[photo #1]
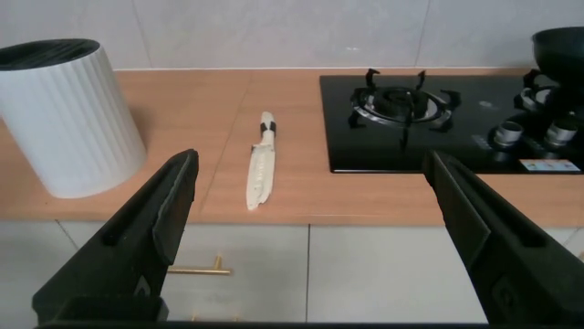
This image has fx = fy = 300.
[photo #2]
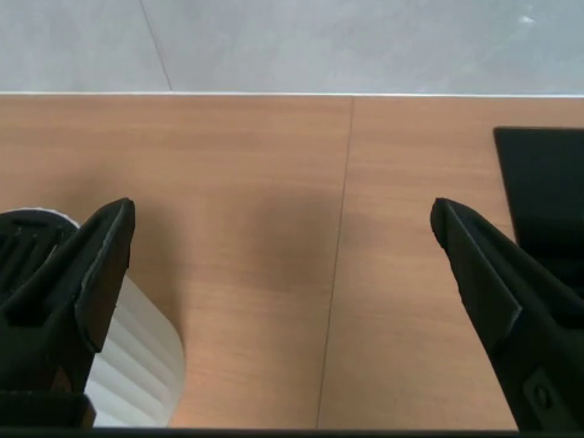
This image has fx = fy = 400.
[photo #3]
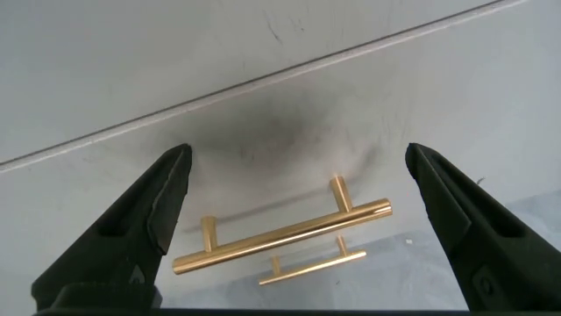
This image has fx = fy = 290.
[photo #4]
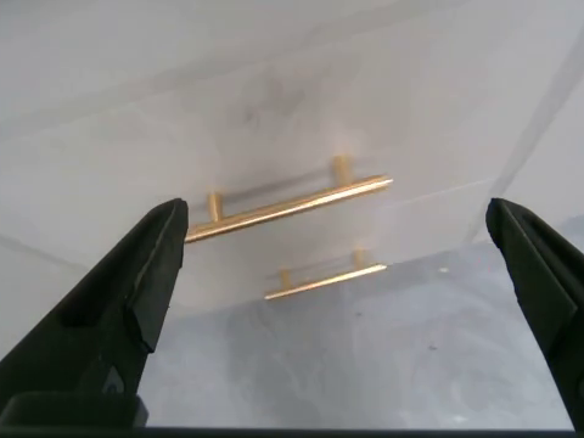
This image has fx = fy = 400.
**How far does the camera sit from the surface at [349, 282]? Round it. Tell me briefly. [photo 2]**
45 centimeters, roughly.

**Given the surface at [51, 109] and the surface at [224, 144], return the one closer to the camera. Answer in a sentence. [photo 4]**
The surface at [51, 109] sits closer.

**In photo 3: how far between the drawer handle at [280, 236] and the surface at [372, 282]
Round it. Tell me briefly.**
46 centimeters

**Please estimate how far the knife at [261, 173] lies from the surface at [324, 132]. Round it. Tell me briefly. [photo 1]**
Looks like 17 centimeters.

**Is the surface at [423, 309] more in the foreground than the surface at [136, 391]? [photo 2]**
no

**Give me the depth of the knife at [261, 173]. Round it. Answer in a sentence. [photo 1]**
It's about 46 centimeters away.

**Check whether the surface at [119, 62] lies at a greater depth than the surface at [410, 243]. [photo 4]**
no

